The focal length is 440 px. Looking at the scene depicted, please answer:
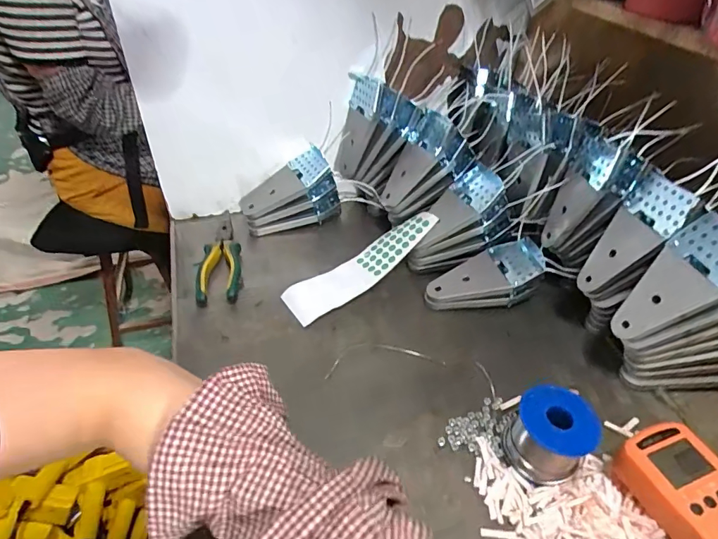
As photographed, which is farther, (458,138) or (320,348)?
(458,138)

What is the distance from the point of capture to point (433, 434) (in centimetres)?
42.2

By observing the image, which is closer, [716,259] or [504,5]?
[716,259]

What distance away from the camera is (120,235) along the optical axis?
44.81 inches

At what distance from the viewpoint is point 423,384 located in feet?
1.504

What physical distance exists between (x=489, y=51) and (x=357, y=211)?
29.9cm

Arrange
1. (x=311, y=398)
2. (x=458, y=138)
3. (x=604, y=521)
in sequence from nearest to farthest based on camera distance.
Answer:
(x=604, y=521), (x=311, y=398), (x=458, y=138)

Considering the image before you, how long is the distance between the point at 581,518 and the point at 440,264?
32.1 centimetres

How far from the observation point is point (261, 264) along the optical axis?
1.978 ft

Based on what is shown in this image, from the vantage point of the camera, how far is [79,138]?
0.969 metres

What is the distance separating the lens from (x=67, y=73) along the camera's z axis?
82.4 cm

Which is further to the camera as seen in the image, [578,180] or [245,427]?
[578,180]

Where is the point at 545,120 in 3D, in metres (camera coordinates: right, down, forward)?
(0.214, -0.170, 0.507)

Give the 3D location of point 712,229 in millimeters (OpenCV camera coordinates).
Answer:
(313, -35, 391)

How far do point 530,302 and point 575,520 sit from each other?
25.8 cm

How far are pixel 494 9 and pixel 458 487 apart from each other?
58.5 cm

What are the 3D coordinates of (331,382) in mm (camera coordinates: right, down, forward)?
(-29, 118, 464)

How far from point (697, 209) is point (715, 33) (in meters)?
0.150

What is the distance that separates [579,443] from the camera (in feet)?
1.189

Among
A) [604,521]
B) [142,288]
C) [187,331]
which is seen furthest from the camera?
[142,288]

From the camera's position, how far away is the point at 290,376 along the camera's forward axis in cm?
47.2

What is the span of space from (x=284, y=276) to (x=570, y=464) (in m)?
0.379

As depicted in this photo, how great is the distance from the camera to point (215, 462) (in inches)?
9.92
